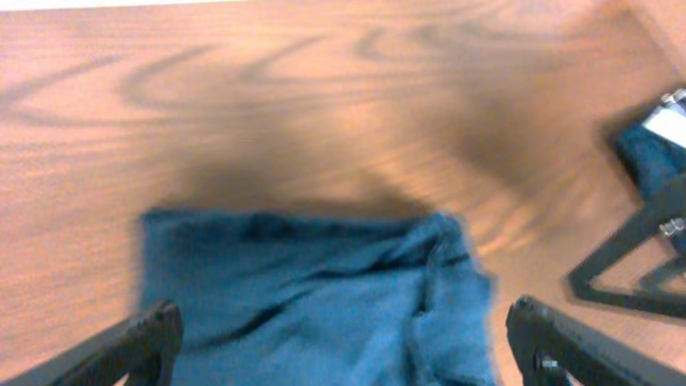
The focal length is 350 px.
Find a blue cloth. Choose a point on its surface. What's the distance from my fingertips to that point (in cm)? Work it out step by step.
Where the fingertips would meet: at (342, 316), depth ≈ 9.5 cm
Blue cloth: at (325, 301), depth ≈ 25.6 cm
Forward = object depth - fingertip depth = 25.6 - 9.5 = 16.1 cm
Right of the fingertips ≈ -1.4 cm
Down from the fingertips ≈ 4.6 cm
Distance = sqrt(forward^2 + right^2 + down^2) = sqrt(16.1^2 + (-1.4)^2 + 4.6^2) = 16.8 cm
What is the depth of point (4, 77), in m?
0.28
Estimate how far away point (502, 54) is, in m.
0.46
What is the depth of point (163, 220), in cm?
25.9
